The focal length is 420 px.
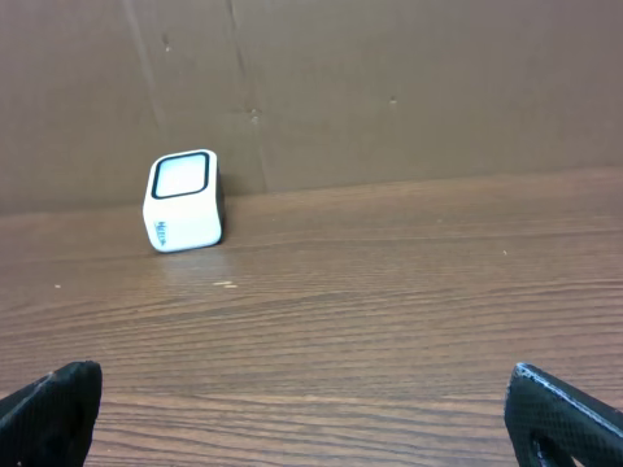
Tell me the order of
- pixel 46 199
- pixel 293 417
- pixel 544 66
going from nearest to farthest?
1. pixel 293 417
2. pixel 544 66
3. pixel 46 199

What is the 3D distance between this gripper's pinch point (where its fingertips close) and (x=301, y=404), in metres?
0.222

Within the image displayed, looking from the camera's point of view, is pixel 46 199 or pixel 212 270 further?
pixel 46 199

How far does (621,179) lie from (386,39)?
34.2 cm

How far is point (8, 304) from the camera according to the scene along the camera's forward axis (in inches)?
18.33

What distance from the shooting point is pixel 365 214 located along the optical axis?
1.780ft

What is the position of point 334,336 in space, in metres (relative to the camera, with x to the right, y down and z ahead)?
(0.019, 0.087, 0.355)

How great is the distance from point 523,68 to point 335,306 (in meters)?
0.390

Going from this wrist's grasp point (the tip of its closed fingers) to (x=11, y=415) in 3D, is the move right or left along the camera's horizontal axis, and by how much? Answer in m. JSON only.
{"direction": "left", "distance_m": 0.046}

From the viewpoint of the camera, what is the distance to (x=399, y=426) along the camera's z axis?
274mm

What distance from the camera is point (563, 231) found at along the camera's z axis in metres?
0.449

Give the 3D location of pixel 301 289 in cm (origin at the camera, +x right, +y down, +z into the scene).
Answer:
(-1.0, 5.6, 41.8)

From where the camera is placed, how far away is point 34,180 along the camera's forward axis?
691 mm

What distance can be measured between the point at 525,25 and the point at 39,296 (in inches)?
25.66

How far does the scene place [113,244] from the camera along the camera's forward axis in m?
0.564

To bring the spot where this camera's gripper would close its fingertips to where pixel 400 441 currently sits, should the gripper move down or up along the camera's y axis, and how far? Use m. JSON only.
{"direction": "down", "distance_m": 0.096}

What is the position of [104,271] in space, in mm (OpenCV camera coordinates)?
(-251, 46, 502)

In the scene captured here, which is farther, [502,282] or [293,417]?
[502,282]

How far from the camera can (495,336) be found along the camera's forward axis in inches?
13.08

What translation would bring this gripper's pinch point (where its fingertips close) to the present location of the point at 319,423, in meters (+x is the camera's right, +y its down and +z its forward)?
(0.008, 0.093, 0.188)

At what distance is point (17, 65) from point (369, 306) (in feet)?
2.023

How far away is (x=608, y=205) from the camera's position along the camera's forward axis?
0.483 m

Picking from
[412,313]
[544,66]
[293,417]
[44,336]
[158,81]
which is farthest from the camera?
[158,81]

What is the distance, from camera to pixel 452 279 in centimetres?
40.2

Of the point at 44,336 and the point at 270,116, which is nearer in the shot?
the point at 44,336

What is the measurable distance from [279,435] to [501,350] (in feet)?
0.573
